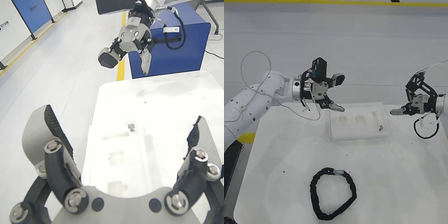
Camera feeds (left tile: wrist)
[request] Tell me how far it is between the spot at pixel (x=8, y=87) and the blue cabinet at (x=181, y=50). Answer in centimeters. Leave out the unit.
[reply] 270.0
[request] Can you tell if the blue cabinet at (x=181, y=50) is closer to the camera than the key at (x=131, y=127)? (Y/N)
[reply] N
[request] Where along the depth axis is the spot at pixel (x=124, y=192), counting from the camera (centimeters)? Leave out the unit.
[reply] 36.9
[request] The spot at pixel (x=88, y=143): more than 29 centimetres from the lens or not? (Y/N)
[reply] Y
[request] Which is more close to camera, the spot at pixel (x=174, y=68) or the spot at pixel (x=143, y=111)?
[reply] spot at pixel (x=143, y=111)
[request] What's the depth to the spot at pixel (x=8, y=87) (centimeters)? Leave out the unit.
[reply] 236.2
